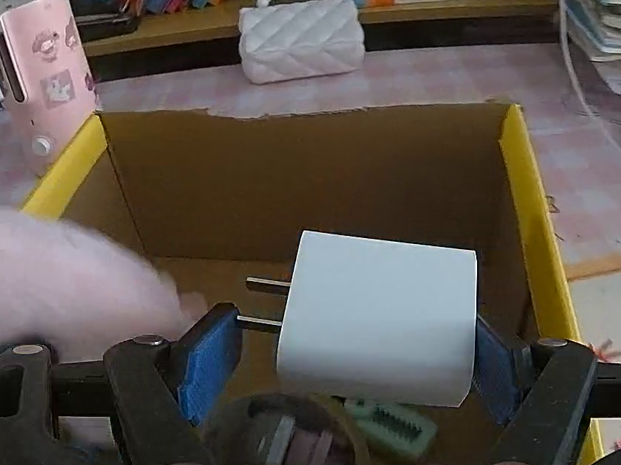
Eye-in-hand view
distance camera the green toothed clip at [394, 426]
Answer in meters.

Around 0.249 m.

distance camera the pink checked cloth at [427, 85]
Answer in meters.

Around 0.531 m.

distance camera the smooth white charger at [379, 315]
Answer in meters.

Around 0.125 m.

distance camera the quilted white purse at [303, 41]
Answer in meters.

Around 0.526 m.

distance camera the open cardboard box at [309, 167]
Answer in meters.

Around 0.298 m.

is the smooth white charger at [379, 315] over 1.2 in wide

Yes

